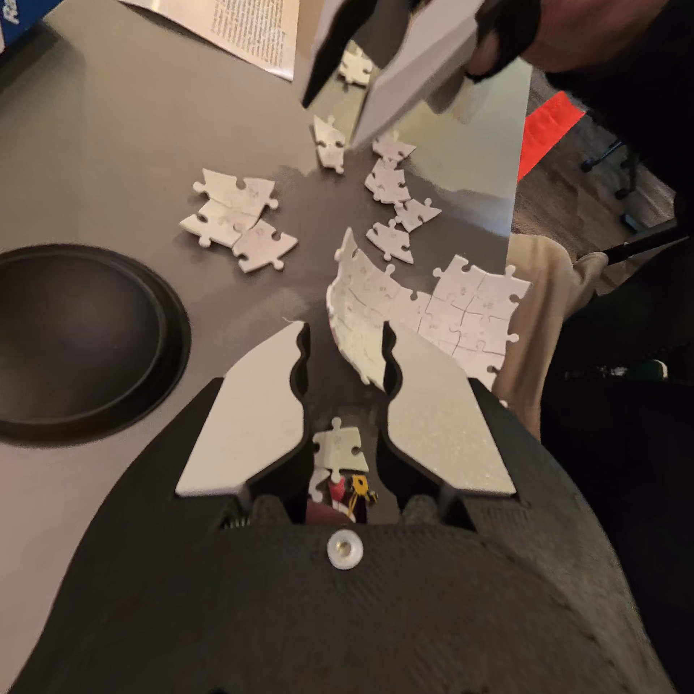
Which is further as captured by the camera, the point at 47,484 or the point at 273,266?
the point at 273,266

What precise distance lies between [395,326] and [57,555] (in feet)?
0.54

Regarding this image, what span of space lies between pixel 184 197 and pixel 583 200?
96.24 inches

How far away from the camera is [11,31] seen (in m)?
0.13

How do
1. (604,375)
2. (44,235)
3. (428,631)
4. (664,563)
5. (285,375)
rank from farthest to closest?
(604,375), (664,563), (44,235), (285,375), (428,631)

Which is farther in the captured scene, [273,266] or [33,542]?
[273,266]

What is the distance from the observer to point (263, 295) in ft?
0.56

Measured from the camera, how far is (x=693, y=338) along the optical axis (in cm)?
18.8

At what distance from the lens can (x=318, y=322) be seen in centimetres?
18.1

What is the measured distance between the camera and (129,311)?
0.13m

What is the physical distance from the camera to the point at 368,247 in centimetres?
20.9

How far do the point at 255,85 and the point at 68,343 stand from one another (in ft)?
0.66

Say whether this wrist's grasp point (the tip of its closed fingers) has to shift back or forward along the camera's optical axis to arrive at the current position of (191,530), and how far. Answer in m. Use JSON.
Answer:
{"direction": "back", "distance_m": 0.088}

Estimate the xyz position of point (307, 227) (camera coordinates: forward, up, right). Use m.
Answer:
(0.192, 0.079, -0.026)

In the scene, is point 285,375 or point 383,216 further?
point 383,216

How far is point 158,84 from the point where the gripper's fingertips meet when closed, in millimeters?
184

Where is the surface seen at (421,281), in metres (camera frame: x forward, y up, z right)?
(0.221, 0.050, 0.057)

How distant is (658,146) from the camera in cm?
22.5

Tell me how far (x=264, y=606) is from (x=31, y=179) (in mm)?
203

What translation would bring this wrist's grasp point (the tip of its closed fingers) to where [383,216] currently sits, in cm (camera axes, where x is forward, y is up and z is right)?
(7.8, 8.8, 2.7)

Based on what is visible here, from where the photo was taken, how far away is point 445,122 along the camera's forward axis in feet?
0.90

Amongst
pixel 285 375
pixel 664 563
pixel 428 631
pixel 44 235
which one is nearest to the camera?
pixel 428 631

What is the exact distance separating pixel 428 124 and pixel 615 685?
336mm

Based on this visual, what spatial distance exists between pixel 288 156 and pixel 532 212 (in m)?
1.83

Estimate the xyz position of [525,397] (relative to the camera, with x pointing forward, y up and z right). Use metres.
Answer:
(0.254, -0.044, 0.156)

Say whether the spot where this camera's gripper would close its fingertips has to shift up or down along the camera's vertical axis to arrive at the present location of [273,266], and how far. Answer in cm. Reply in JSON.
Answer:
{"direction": "up", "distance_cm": 3.8}

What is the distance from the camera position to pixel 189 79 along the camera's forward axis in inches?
7.06
